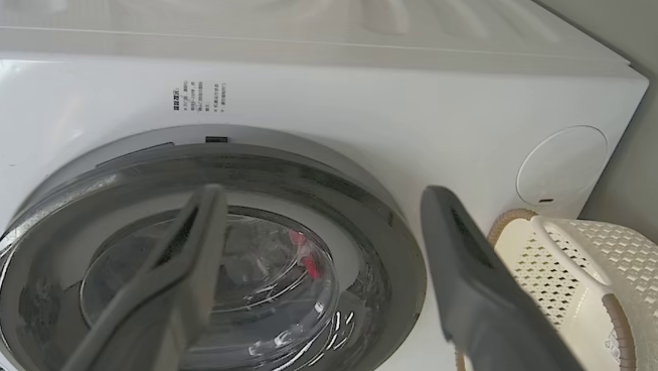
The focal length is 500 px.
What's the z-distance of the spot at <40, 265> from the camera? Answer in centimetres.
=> The spot at <40, 265> sits 47.1 centimetres from the camera.
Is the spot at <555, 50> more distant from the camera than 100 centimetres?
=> no
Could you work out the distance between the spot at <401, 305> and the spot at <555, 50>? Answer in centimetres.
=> The actual distance between the spot at <401, 305> and the spot at <555, 50> is close to 34.6 centimetres.
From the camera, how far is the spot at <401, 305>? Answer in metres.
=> The range from the camera to the spot at <401, 305> is 0.615 metres.
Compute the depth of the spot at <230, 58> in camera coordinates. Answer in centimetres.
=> From where the picture was taken, the spot at <230, 58> is about 43.1 centimetres away.
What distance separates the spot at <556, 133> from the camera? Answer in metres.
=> The camera is separated from the spot at <556, 133> by 0.543 metres.
